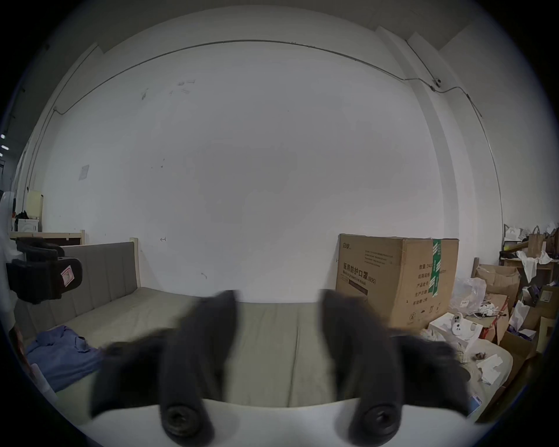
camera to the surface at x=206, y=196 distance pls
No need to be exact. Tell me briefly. That's 104 centimeters.
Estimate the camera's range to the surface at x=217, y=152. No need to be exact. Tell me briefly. Around 106 centimeters.
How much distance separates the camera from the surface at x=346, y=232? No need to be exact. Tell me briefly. The depth is 113 centimeters.
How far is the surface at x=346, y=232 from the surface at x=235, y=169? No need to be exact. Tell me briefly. Looks like 90 centimeters.
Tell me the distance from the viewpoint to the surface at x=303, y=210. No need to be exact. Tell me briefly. 110 centimeters, roughly.
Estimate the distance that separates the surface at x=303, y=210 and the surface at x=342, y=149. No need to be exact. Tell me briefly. 58 centimeters
